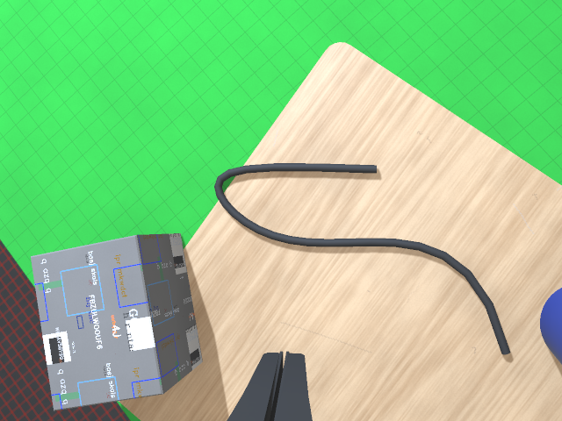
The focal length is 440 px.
[INFO] the spot at pixel x=157, y=350 to the box near x=116, y=319 dist (inches): 1.2
[INFO] which nearer the box near x=116, y=319 or the spot at pixel x=342, y=59: box near x=116, y=319
[INFO] the spot at pixel x=54, y=381-the spot at pixel x=174, y=229 closer to camera: spot at pixel x=54, y=381
[INFO] direct distance the spot at pixel x=299, y=331–the spot at pixel x=155, y=364 (inches): 3.7
[INFO] the spot at pixel x=157, y=350 depth from viewpoint (inches): 9.9
